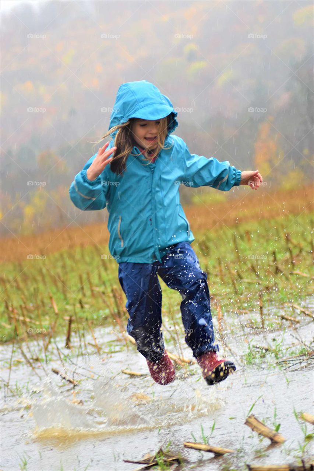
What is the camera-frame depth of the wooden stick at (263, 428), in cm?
504.3
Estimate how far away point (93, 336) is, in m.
10.055
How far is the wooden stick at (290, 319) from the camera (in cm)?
889.1
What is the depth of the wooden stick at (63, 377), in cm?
870.3
